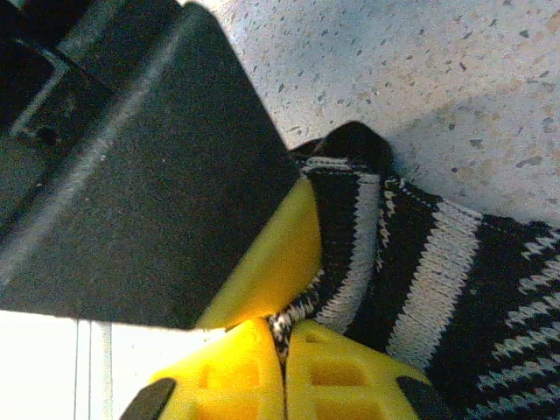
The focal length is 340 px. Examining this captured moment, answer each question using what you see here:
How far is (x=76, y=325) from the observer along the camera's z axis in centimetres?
28.8

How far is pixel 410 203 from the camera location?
0.086 metres

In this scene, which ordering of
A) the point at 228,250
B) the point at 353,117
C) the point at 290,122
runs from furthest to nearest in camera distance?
the point at 290,122 → the point at 353,117 → the point at 228,250

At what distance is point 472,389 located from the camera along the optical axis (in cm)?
7.7

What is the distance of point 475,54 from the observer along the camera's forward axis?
0.095 metres

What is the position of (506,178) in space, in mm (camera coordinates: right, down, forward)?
(56, -9, 84)

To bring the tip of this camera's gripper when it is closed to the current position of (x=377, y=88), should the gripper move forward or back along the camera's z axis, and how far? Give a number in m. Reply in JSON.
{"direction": "forward", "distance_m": 0.024}

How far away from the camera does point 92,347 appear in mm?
255

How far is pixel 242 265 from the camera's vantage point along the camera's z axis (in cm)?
7.1

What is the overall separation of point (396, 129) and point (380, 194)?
0.031 m

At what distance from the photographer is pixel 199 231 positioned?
0.062 meters

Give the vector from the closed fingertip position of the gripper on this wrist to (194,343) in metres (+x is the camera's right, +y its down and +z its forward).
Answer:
(-0.043, 0.027, 0.069)

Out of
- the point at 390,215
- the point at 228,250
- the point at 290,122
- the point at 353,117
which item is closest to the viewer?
the point at 228,250

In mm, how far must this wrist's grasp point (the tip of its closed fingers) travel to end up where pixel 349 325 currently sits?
18

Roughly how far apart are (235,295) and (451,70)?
8.8 cm

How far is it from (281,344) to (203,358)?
0.057 ft

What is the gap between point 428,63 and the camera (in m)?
0.105

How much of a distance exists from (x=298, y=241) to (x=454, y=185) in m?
0.047

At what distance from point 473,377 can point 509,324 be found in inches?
0.58

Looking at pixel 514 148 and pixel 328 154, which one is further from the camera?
pixel 328 154

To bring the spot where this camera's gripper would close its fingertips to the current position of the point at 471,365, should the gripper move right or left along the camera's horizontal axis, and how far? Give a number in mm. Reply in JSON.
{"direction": "right", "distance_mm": 42}

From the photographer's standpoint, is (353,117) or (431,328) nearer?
(431,328)

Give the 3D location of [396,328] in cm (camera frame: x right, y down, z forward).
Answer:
(3.0, 3.0, 8.8)

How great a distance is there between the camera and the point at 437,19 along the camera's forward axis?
4.17 inches

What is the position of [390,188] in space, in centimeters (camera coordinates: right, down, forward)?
(2.8, -0.7, 8.9)
